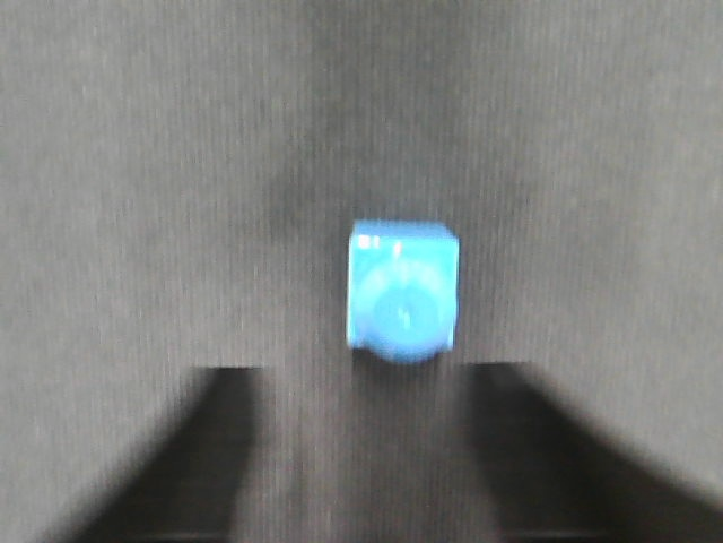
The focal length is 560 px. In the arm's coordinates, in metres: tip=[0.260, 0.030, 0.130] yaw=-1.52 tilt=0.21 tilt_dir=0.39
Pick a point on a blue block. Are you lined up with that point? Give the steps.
Blue block: at (402, 263)
Going straight down, the gripper lands at: (366, 346)
Gap right in the picture ≈ 0.009 m
Gap up in the picture ≈ 0.022 m
Picture right, in the arm's axes = (cos(yaw), sin(yaw)) = (cos(-1.52), sin(-1.52)) = (0.051, -0.999)
Picture up, in the arm's axes = (-sin(yaw), cos(yaw)) = (0.999, 0.051)
Move = gap right * picture right + gap up * picture up = 0.009 * (0.051, -0.999) + 0.022 * (0.999, 0.051) = (0.022, -0.008) m
Goal = tip + move = (0.260, 0.030) + (0.022, -0.008) = (0.282, 0.022) m
Distance to move = sqrt(0.022^2 + (-0.008)^2) = 0.023 m
Lined up (within 0.02 m)? 0.023 >= 0.02, so no
